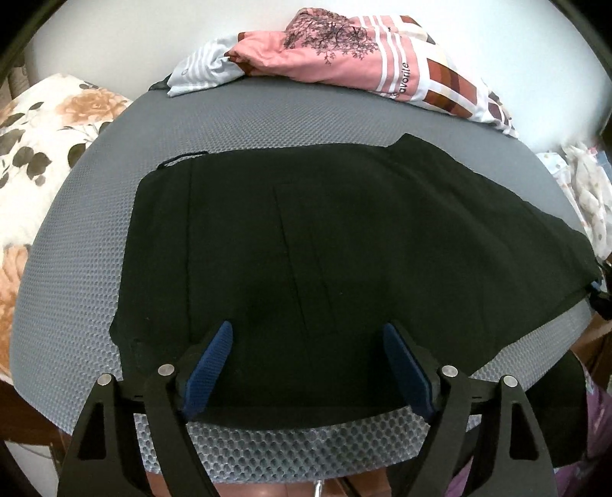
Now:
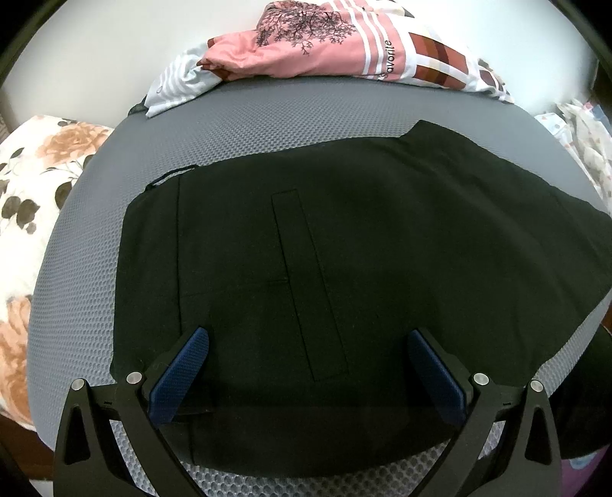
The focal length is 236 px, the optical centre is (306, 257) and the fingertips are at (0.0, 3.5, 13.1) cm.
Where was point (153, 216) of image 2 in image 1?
[166, 192]
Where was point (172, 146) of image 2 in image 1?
[190, 127]
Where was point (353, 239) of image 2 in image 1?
[343, 228]
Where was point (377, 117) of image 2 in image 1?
[380, 130]
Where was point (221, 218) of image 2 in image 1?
[229, 196]
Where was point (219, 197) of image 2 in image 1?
[229, 179]
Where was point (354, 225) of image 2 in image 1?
[344, 217]
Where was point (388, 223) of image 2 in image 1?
[374, 220]
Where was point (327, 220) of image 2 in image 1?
[322, 209]
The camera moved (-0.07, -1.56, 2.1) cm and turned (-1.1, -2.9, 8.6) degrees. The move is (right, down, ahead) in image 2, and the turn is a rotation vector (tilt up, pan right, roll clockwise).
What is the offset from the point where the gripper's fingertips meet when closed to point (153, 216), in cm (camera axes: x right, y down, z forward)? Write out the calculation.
In image 1: (166, 192)
Lens distortion: too large to triangulate
Depth: about 16.0 cm
Right of the camera: about -12.4 cm
Down from the camera: about -3.4 cm
Offset = (right, down, depth) - fingertips = (-12.4, -3.4, 16.0) - (0.0, 3.5, 13.1) = (-12.4, -6.9, 2.9) cm
Between the fingers? no
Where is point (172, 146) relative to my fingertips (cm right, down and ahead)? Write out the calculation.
In image 1: (190, 127)
Lens distortion: too large to triangulate
Depth: about 23.0 cm
Right of the camera: about -16.3 cm
Down from the camera: about -13.6 cm
Offset = (right, down, depth) - fingertips = (-16.3, -13.6, 23.0) - (0.0, 3.5, 13.1) = (-16.3, -17.1, 9.9) cm
Between the fingers? no
